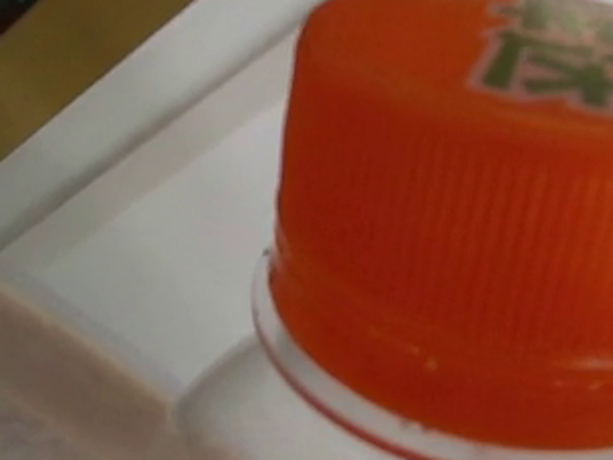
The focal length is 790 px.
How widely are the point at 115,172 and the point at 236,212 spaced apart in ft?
0.235

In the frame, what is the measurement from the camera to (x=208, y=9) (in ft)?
1.324

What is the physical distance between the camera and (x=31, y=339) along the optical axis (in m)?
0.147

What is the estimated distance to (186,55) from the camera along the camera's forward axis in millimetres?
419

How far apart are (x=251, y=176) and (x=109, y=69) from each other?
3.65 inches

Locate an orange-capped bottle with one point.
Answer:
[533,218]

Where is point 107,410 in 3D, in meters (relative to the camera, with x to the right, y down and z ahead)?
(-0.038, 0.035, 0.157)

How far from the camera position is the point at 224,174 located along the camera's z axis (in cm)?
45.8

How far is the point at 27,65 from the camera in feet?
1.415

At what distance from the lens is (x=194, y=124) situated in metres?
0.443

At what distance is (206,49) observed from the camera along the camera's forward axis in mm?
416

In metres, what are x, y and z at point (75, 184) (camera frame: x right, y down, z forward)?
(-0.132, -0.026, 0.478)

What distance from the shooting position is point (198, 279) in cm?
50.4

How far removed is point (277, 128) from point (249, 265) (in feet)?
0.319
